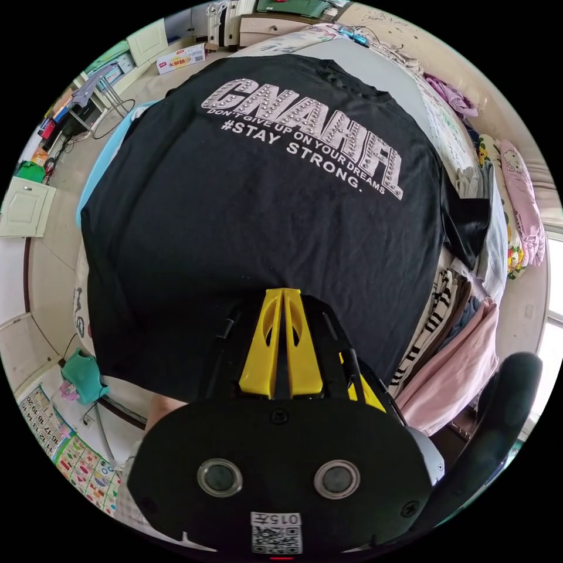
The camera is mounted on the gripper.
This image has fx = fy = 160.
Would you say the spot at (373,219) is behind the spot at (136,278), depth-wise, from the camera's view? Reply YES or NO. YES
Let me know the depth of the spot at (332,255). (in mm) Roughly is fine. By my estimate, the spot at (332,255) is 206mm from the camera.
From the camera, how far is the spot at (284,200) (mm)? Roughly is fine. The estimated depth of the spot at (284,200) from the camera is 186mm.
